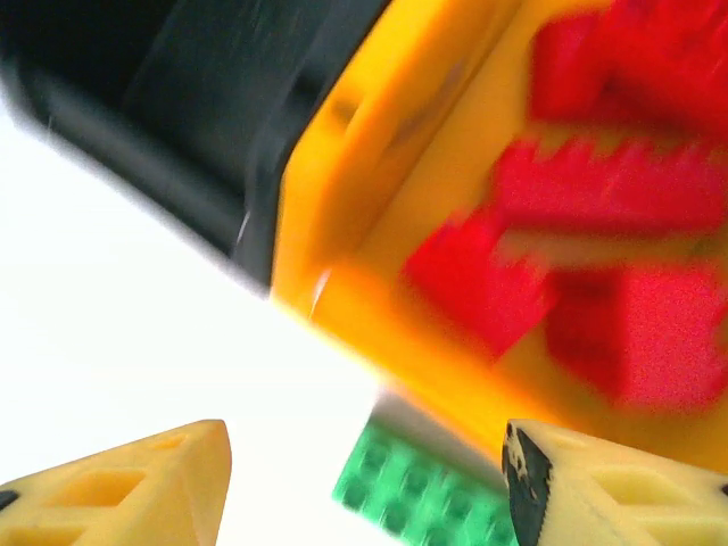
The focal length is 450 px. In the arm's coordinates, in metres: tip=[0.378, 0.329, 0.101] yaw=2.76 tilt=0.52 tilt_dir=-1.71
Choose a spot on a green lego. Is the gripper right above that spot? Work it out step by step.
Green lego: pixel (416, 495)
Where the gripper would land: (386, 392)
Error right in the picture ≈ 0.009 m
Error up in the picture ≈ -0.038 m
Picture right, in the arm's axes = (cos(yaw), sin(yaw)) = (cos(2.76), sin(2.76)) = (-0.928, 0.372)
Picture up, in the arm's axes = (-sin(yaw), cos(yaw)) = (-0.372, -0.928)
Move = error right × picture right + error up × picture up = 0.009 × (-0.928, 0.372) + (-0.038) × (-0.372, -0.928) = (0.006, 0.039) m
Goal = tip + move = (0.378, 0.329) + (0.006, 0.039) = (0.384, 0.368) m
Length of the move = √(0.006² + 0.039²) = 0.039 m
Lined up (within 0.02 m)? 0.039 ≥ 0.02, so no
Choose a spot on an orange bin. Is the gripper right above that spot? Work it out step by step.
Orange bin: pixel (364, 137)
Where the gripper would land: (386, 392)
Error right in the picture ≈ -0.001 m
Error up in the picture ≈ 0.066 m
Picture right, in the arm's axes = (cos(yaw), sin(yaw)) = (cos(2.76), sin(2.76)) = (-0.928, 0.372)
Picture up, in the arm's axes = (-sin(yaw), cos(yaw)) = (-0.372, -0.928)
Move = error right × picture right + error up × picture up = -0.001 × (-0.928, 0.372) + 0.066 × (-0.372, -0.928) = (-0.024, -0.062) m
Goal = tip + move = (0.378, 0.329) + (-0.024, -0.062) = (0.354, 0.267) m
Length of the move = √((-0.024)² + (-0.062)²) = 0.066 m
Lined up (within 0.02 m)? 0.066 ≥ 0.02, so no
